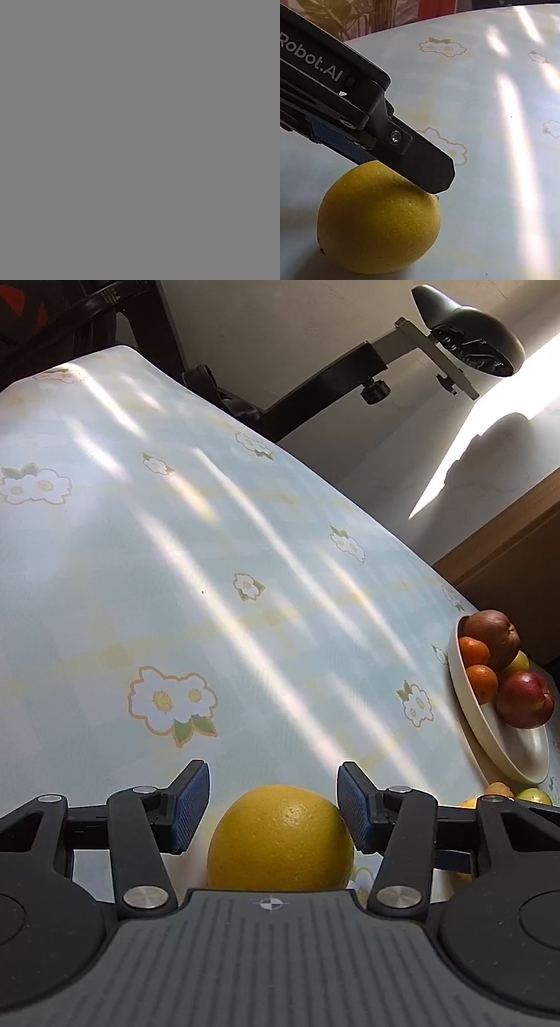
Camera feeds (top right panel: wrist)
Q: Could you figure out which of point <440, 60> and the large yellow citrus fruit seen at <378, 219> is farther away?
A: point <440, 60>
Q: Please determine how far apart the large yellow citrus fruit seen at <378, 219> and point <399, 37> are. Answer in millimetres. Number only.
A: 288
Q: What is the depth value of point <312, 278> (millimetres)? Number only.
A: 183
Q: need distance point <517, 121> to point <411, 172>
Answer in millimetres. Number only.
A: 166
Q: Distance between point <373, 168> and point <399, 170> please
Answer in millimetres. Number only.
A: 11
